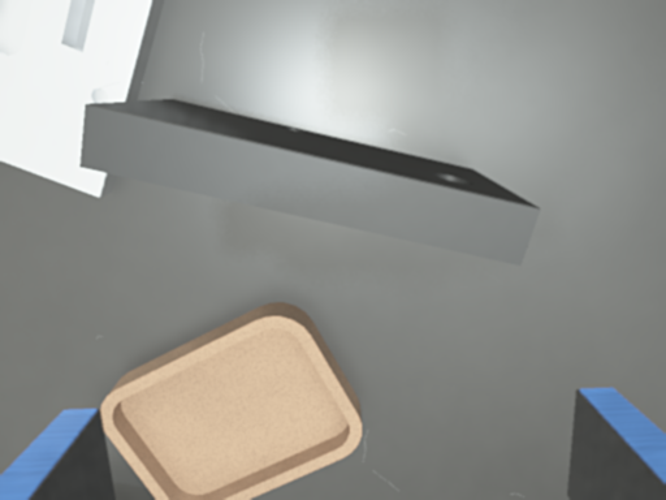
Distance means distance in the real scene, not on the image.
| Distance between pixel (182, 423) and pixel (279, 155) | 22 cm |
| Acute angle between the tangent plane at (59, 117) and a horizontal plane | 0 degrees |
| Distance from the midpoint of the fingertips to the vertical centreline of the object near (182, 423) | 15 cm |
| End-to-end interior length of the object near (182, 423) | 13 cm |
